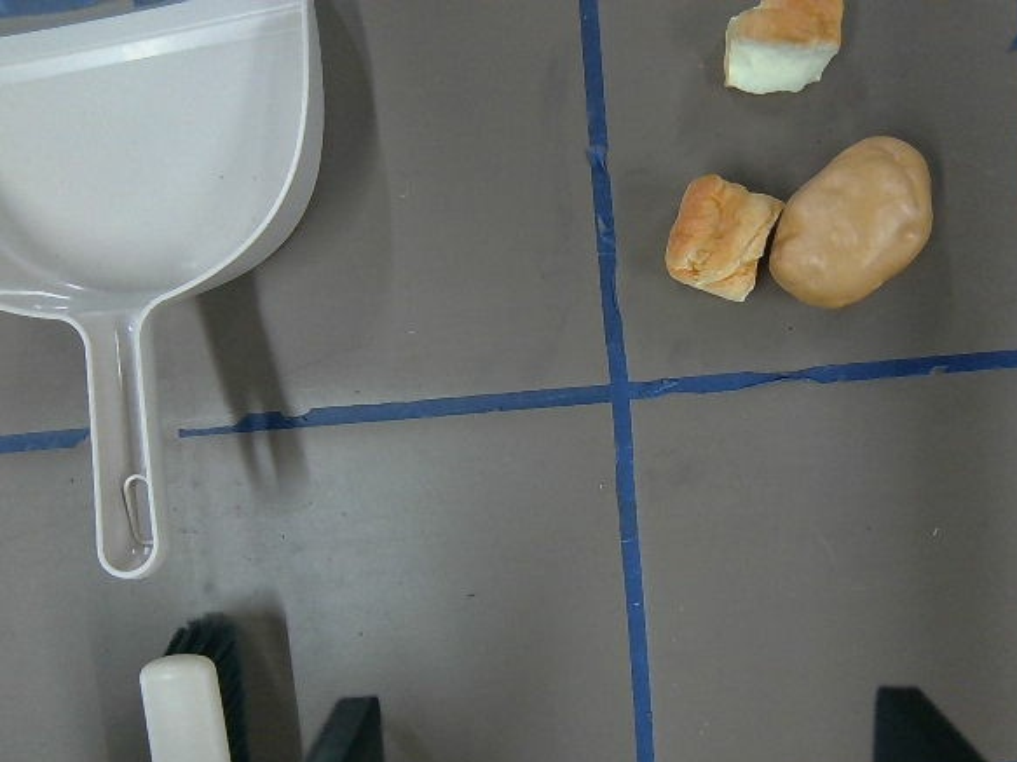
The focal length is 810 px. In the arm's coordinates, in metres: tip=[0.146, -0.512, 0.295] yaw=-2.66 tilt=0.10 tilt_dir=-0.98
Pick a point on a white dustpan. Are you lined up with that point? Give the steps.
White dustpan: pixel (161, 129)
Where the gripper would land: (590, 512)
Gap right in the picture ≈ -0.231 m
Gap up in the picture ≈ 0.215 m
Picture right, in the arm's axes = (cos(yaw), sin(yaw)) = (cos(-2.66), sin(-2.66)) = (-0.886, -0.463)
Picture up, in the arm's axes = (-sin(yaw), cos(yaw)) = (0.463, -0.886)
Move = gap right · picture right + gap up · picture up = -0.231 · (-0.886, -0.463) + 0.215 · (0.463, -0.886) = (0.304, -0.084) m
Goal = tip + move = (0.146, -0.512) + (0.304, -0.084) = (0.450, -0.596) m
Length of the move = √(0.304² + (-0.084)²) = 0.315 m
Lined up (within 0.02 m)? 0.315 ≥ 0.02, so no
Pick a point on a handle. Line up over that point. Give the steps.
Handle: pixel (122, 414)
Where the gripper would land: (590, 512)
Gap right in the picture ≈ -0.222 m
Gap up in the picture ≈ 0.061 m
Picture right, in the arm's axes = (cos(yaw), sin(yaw)) = (cos(-2.66), sin(-2.66)) = (-0.886, -0.463)
Picture up, in the arm's axes = (-sin(yaw), cos(yaw)) = (0.463, -0.886)
Move = gap right · picture right + gap up · picture up = -0.222 · (-0.886, -0.463) + 0.061 · (0.463, -0.886) = (0.225, 0.049) m
Goal = tip + move = (0.146, -0.512) + (0.225, 0.049) = (0.371, -0.463) m
Length of the move = √(0.225² + 0.049²) = 0.230 m
Lined up before the move (within 0.02 m)? 0.230 ≥ 0.02, so no
